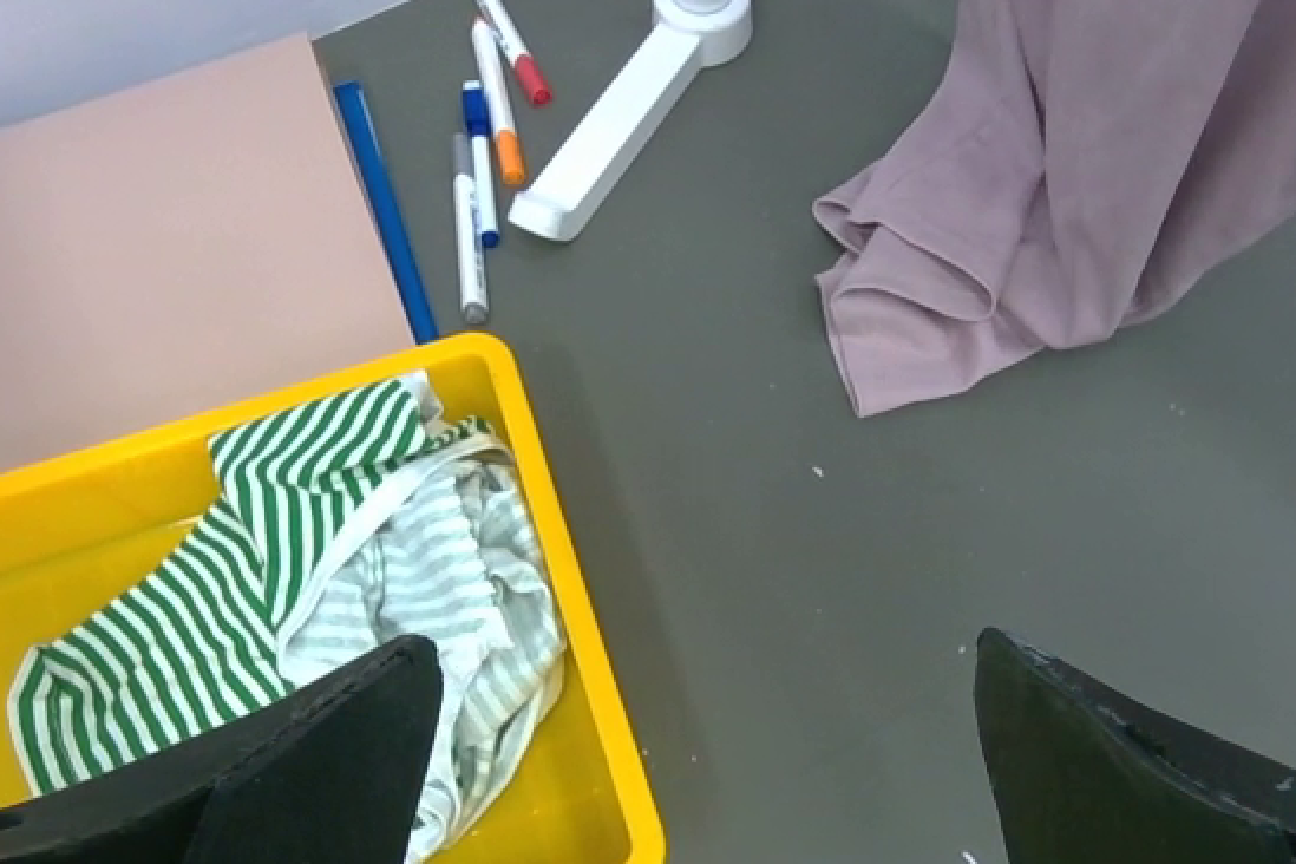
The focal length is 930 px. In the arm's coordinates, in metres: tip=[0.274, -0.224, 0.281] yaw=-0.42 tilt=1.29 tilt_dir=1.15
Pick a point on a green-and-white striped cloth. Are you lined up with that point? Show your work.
Green-and-white striped cloth: pixel (237, 593)
Spot straight below the gripper: (716, 832)
Gap right in the picture ≈ -0.206 m
Gap up in the picture ≈ 0.094 m
Picture right, in the arm's axes = (cos(yaw), sin(yaw)) = (cos(-0.42), sin(-0.42)) = (0.913, -0.408)
Picture up, in the arm's axes = (-sin(yaw), cos(yaw)) = (0.408, 0.913)
Move = gap right · picture right + gap up · picture up = -0.206 · (0.913, -0.408) + 0.094 · (0.408, 0.913) = (-0.150, 0.170) m
Goal = tip + move = (0.274, -0.224) + (-0.150, 0.170) = (0.124, -0.054) m
Length of the move = √((-0.150)² + 0.170²) = 0.227 m
Lined up (within 0.02 m)? 0.227 ≥ 0.02, so no
